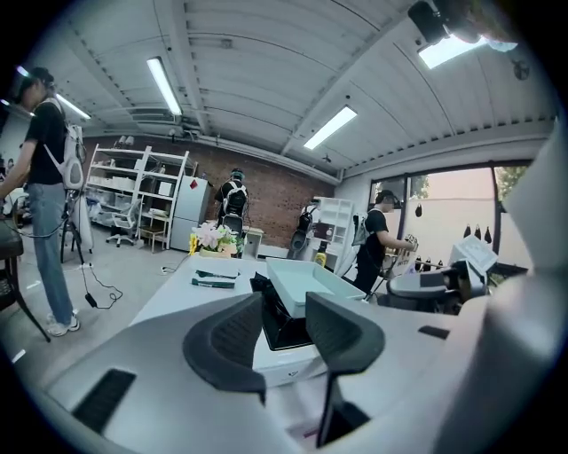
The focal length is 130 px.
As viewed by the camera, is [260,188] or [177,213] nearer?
[177,213]

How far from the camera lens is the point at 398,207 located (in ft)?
7.403

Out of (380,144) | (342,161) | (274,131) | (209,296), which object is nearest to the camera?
(209,296)

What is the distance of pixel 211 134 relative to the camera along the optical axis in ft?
9.312

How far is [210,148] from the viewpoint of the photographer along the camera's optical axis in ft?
9.472

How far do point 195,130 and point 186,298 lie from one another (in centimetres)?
368.4

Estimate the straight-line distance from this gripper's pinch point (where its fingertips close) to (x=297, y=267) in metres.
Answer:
0.276

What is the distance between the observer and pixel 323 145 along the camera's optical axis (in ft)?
8.995

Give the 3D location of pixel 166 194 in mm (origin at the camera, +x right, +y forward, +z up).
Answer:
(-2330, 2139, 645)

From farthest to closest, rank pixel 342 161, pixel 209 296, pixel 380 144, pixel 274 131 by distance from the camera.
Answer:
pixel 342 161, pixel 274 131, pixel 380 144, pixel 209 296

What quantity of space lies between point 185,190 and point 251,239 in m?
1.813

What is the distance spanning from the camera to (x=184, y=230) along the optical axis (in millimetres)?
2386

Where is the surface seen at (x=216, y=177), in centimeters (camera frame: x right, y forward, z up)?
(-166.0, 300.7, 121.7)

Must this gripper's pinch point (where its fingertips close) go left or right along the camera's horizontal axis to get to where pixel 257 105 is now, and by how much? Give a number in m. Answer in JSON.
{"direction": "left", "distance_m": 0.465}

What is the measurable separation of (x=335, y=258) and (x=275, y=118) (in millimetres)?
3386

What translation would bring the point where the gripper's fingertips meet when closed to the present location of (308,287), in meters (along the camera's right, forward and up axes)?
(0.054, 0.204, -0.099)

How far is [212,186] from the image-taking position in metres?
2.862

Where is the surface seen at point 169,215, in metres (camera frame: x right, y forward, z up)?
(-2.253, 2.199, 0.236)

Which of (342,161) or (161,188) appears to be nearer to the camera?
(161,188)

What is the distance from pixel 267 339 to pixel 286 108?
2.806 meters

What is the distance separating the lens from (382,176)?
8.697ft

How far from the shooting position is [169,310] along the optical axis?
8.51 inches

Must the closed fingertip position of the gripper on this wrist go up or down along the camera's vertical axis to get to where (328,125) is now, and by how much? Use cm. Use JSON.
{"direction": "up", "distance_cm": 156.6}

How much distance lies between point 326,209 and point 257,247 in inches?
77.91

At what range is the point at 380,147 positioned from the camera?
2150 millimetres

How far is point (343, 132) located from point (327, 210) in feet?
6.101

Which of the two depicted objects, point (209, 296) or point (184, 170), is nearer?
point (209, 296)
